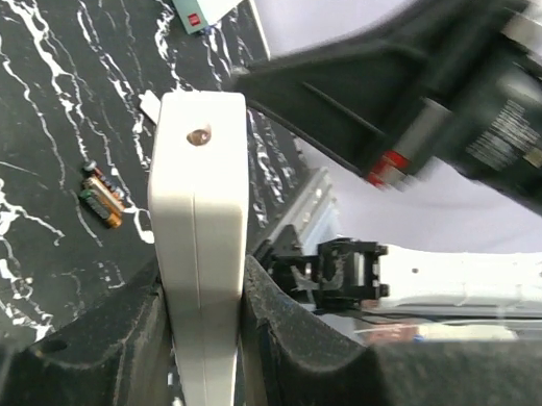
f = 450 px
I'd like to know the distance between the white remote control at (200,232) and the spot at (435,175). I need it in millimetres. Approx. 732 mm
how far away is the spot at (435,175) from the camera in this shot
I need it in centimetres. Approx. 76.5 cm
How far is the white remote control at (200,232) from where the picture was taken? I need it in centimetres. Approx. 8.8 cm
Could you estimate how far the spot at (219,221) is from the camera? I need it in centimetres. Approx. 8.6 cm
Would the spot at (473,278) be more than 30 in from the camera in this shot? No
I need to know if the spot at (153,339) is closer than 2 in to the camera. No
